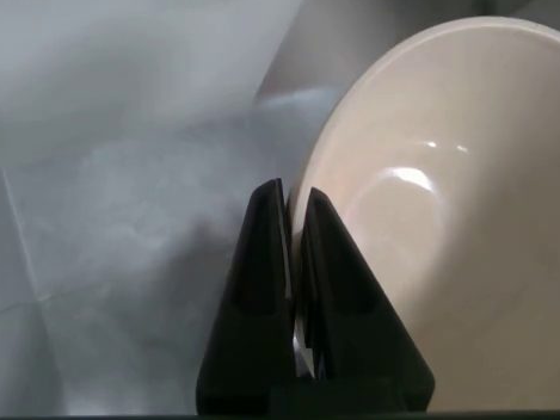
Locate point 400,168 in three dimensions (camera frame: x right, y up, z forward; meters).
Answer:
(0.051, 0.018, 0.170)

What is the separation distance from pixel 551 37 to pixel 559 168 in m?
0.056

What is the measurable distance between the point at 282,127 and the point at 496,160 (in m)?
0.652

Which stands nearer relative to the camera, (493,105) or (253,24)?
(493,105)

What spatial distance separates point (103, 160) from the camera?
68.7cm

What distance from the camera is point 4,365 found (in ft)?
1.808

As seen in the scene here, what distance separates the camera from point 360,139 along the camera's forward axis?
147 millimetres

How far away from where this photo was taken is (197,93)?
0.511 meters

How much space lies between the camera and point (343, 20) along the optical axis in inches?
28.88

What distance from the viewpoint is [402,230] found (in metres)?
0.173

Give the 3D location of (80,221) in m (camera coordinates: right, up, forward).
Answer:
(-0.360, -0.020, 0.683)

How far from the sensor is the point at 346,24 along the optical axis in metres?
0.736

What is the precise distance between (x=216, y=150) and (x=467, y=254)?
2.077 feet

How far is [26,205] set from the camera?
656 mm

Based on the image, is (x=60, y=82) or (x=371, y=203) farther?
(x=60, y=82)

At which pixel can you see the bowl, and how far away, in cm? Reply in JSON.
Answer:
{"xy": [477, 210], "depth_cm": 17.7}

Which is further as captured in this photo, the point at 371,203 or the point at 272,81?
the point at 272,81

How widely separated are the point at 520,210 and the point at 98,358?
0.750 meters
